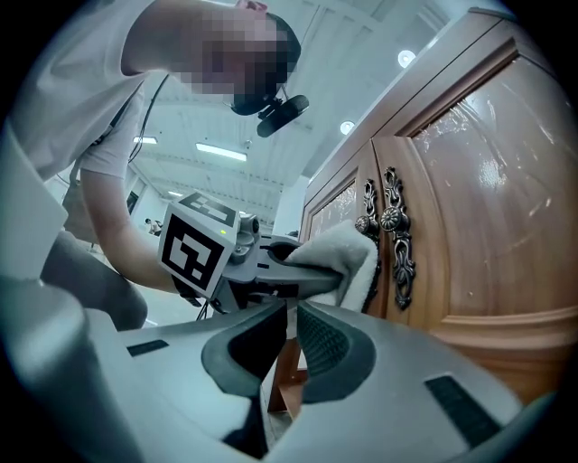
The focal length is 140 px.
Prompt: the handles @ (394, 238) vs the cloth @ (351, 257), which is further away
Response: the cloth

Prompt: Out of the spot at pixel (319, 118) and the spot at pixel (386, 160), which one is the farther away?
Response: I think the spot at pixel (319, 118).

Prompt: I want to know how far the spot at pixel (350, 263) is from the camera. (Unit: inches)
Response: It's roughly 5.2 in from the lens.

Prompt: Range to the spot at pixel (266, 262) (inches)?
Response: Close to 5.5 in.

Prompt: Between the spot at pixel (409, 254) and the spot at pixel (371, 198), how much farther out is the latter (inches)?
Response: Roughly 2.3 in.

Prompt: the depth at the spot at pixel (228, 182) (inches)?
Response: About 166.6 in.

